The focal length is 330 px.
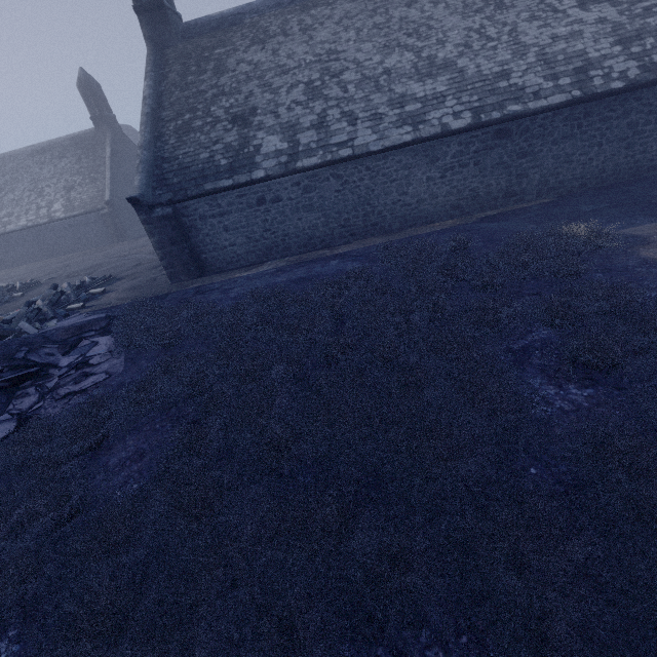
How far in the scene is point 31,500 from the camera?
3.98 m

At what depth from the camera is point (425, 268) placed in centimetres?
771

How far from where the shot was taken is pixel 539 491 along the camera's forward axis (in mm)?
3074

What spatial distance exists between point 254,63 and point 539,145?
432 inches

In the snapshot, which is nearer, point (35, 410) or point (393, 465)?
point (393, 465)

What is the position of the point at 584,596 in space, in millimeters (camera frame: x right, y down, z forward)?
(1766, 1851, 2266)

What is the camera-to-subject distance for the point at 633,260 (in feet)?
22.0

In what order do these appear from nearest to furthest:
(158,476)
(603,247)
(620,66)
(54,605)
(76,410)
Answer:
(54,605), (158,476), (76,410), (603,247), (620,66)

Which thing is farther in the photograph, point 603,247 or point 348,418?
point 603,247

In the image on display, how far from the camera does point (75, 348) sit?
8648 mm

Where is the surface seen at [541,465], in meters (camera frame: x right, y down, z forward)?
(2.24, 1.44, 3.45)

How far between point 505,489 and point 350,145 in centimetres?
1108

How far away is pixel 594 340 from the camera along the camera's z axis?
177 inches

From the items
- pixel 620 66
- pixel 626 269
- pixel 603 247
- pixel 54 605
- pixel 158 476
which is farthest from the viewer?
pixel 620 66

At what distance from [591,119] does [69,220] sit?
34.6m

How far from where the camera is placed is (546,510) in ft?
9.12

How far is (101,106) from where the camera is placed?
93.2 feet

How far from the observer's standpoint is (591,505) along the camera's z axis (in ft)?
9.54

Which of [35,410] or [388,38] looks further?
[388,38]

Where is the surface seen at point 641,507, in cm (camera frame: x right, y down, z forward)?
(265, 152, 278)

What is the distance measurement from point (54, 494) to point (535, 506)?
5.58 m

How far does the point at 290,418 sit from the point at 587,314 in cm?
491

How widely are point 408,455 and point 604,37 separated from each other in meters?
15.3
